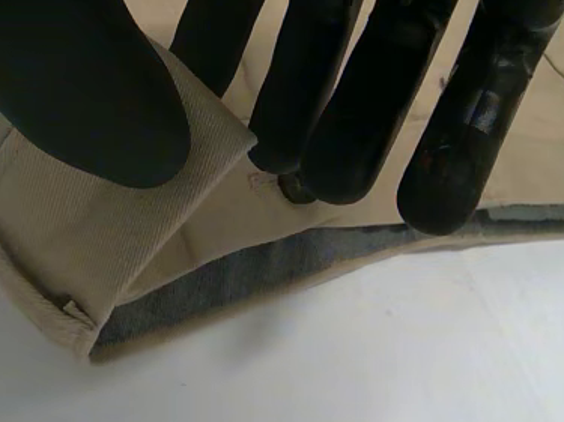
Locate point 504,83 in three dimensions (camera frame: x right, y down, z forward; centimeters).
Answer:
(4.3, -2.5, 11.7)

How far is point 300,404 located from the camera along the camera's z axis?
18.1 centimetres

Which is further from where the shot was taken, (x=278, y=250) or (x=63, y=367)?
(x=278, y=250)

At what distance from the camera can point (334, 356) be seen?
195 millimetres

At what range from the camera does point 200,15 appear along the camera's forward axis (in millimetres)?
149

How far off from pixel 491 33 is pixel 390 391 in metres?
0.13

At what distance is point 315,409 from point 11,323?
9.3 centimetres

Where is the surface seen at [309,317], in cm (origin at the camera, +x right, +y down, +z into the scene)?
(0.9, 3.5, 19.6)

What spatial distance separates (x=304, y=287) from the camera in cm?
20.0

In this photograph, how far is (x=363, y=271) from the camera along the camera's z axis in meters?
0.22

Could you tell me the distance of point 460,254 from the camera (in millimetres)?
252

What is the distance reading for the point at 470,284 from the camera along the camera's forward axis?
0.811ft

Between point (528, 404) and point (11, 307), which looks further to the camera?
point (528, 404)

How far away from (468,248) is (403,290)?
48mm

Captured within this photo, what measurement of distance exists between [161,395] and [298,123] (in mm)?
81

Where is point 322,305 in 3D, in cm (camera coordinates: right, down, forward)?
(1.4, 3.2, 20.1)

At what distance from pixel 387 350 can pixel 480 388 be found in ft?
0.15

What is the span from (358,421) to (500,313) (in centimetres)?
9.3

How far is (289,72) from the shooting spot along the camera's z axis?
14.4 cm

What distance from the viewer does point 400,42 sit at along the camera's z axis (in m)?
0.13
